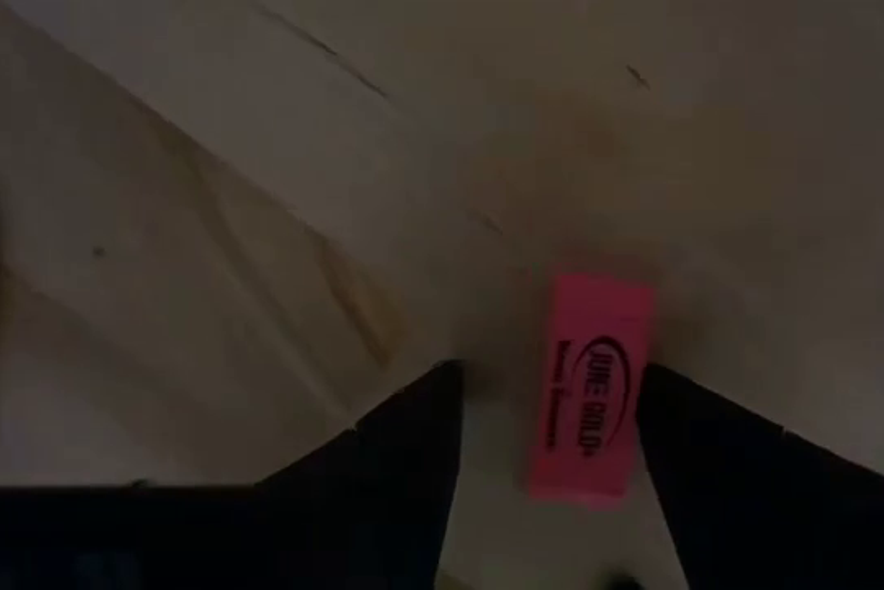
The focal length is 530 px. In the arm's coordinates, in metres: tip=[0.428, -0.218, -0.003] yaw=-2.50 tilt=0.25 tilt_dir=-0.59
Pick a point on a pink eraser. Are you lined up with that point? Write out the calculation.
Pink eraser: pixel (588, 387)
Spot straight below the gripper: (561, 392)
Offset right in the image ~ 0.005 m
Offset up in the image ~ 0.002 m
Image right, in the arm's axes = (cos(yaw), sin(yaw)) = (cos(-2.50), sin(-2.50)) = (-0.801, -0.598)
Image up, in the arm's axes = (-sin(yaw), cos(yaw)) = (0.598, -0.801)
Move = offset right * image right + offset up * image up = 0.005 * (-0.801, -0.598) + 0.002 * (0.598, -0.801) = (-0.003, -0.005) m
Goal = tip + move = (0.428, -0.218) + (-0.003, -0.005) = (0.425, -0.223) m
Distance to move = sqrt((-0.003)**2 + (-0.005)**2) = 0.006 m
Lined up (within 0.02 m)? 0.006 < 0.02, so yes
